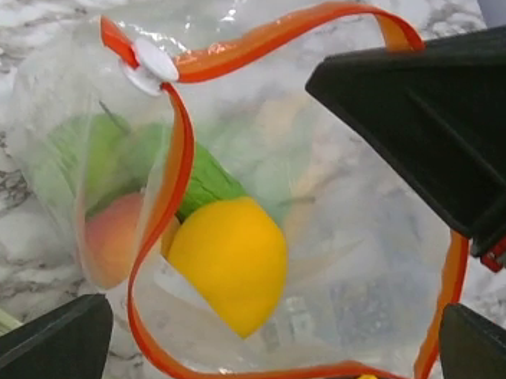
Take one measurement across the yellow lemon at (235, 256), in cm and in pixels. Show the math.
True span ≈ 6.8 cm
Opposite edges: (194, 212), (278, 302)
Apparent span = √((278 − 194)² + (302 − 212)²) = 123 px
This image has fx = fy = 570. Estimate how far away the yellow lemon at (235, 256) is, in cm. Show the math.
Distance from the camera = focal length × true span ÷ apparent span = 570 × 6.8 ÷ 123 = 31.5 cm
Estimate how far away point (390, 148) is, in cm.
20.0
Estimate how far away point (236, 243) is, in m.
0.297
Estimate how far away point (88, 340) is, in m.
0.135
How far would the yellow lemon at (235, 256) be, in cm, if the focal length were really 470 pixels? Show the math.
Distance from the camera = focal length × true span ÷ apparent span = 470 × 6.8 ÷ 123 = 26.0 cm
